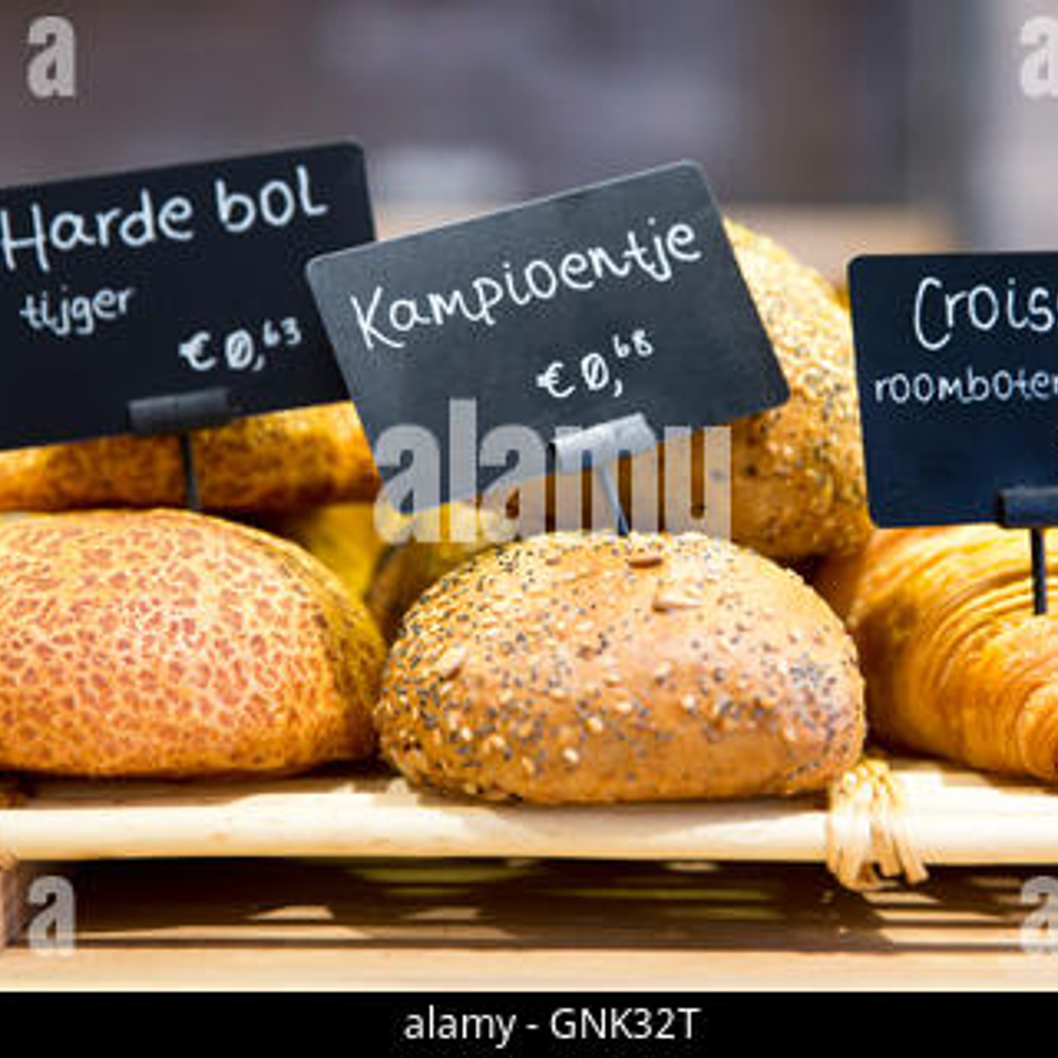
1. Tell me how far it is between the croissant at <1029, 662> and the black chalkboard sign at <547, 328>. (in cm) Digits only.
12.0
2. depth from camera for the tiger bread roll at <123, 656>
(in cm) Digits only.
41.4
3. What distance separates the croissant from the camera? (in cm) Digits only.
42.9
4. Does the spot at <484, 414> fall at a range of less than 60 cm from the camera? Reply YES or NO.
YES
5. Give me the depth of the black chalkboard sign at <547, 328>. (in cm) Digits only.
44.7
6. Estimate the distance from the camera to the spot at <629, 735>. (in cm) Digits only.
40.2
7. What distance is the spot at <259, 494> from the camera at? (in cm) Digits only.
48.8
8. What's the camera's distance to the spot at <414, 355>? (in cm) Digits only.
44.2
